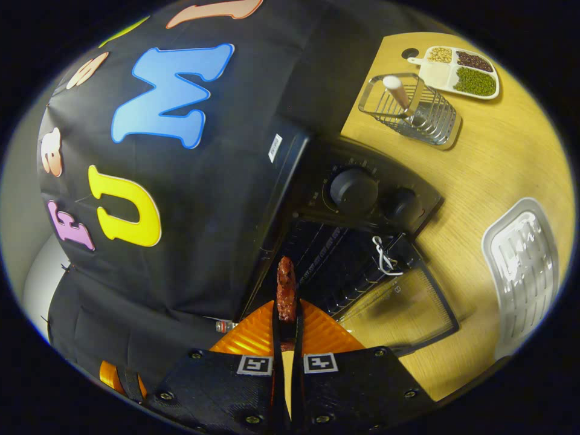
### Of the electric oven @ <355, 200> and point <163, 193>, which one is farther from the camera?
point <163, 193>

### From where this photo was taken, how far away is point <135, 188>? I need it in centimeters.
40.2

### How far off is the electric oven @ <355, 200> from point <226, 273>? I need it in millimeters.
623

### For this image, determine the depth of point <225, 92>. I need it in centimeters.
32.9

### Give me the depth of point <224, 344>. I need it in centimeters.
7.2

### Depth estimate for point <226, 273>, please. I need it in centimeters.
64.3

